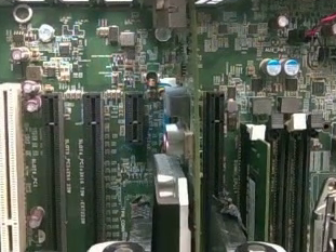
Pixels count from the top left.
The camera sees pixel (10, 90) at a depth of 8 in.
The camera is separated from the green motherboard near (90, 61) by 8 in.
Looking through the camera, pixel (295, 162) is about 9 in away.
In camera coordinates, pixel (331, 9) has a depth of 9 in.
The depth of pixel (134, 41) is 8 in.
